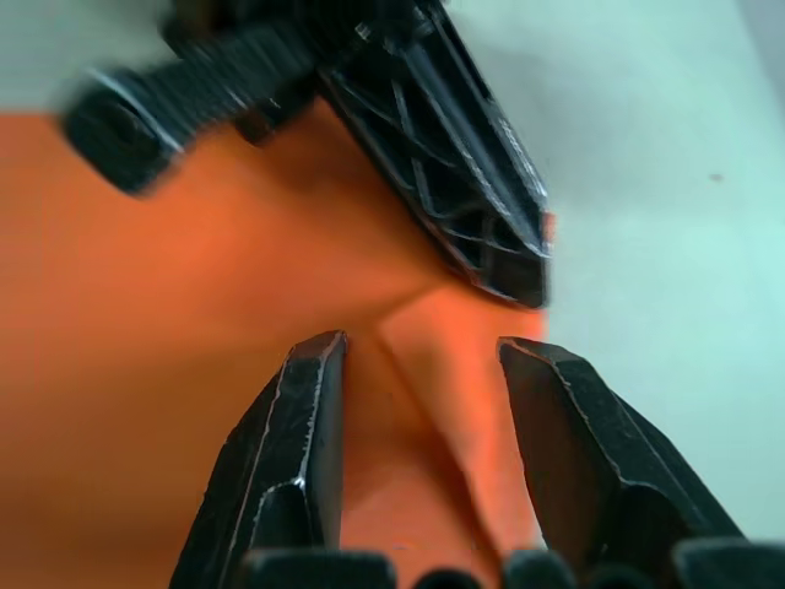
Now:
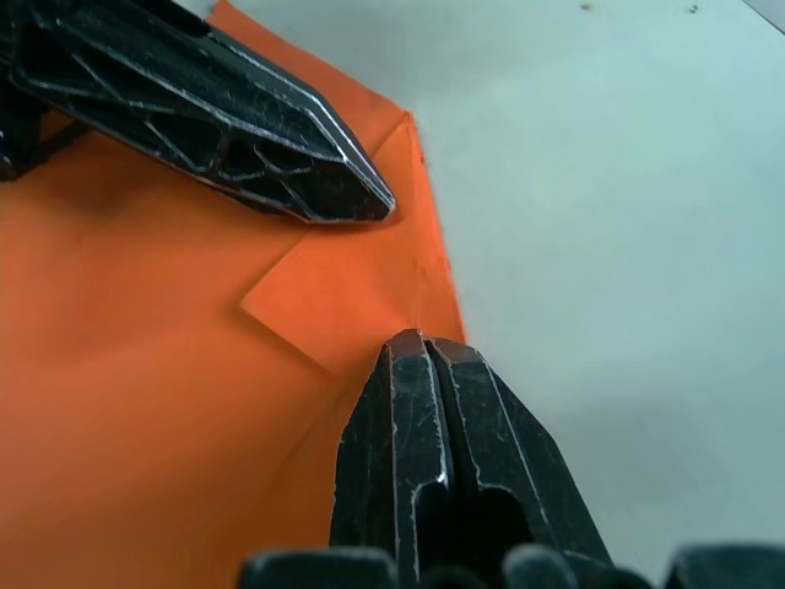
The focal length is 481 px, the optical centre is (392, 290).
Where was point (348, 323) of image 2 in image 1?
[450, 400]
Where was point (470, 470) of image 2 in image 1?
on the gripper
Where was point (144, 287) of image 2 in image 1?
[279, 288]
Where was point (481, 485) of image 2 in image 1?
on the gripper
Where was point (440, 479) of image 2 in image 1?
on the gripper
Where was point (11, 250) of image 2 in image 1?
[167, 198]
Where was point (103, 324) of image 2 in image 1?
[231, 309]
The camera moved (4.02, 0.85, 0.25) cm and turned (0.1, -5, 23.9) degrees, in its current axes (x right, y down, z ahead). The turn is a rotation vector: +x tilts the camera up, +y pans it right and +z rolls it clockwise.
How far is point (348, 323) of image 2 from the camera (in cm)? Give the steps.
In image 1: (450, 400)
Lens distortion: small
Corrected for the turn = (450, 400) rotated by (-0.1, 5, -23.9) degrees = (533, 361)
Shift in x = 533 - 348 = 185 px
Pixels from centre = 533 - 392 = 141 px
Depth = (focal length × move right - pixels from centre × move ahead) / shift = (481 × 4.02 - 141 × 0.25) / 185 = (1933.62 - 35.25) / 185 = 1898.37 / 185 = 10.3 cm
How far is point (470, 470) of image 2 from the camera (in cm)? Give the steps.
In image 1: it moves with the camera, so can't triangulate
Depth by eye ≈ 6.0 cm
